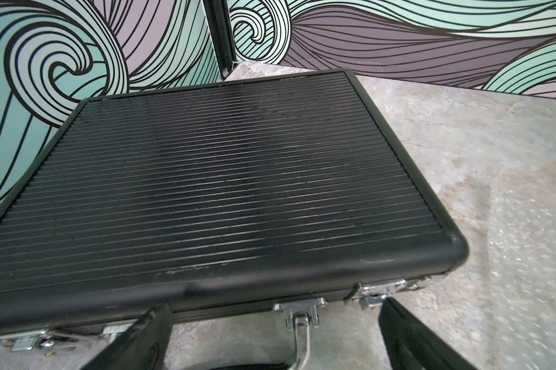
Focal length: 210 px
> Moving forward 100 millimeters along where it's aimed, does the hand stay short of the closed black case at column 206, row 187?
No.
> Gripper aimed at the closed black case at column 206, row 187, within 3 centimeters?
No.
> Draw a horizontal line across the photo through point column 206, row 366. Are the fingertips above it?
Yes.
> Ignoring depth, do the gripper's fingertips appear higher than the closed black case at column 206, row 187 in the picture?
No.
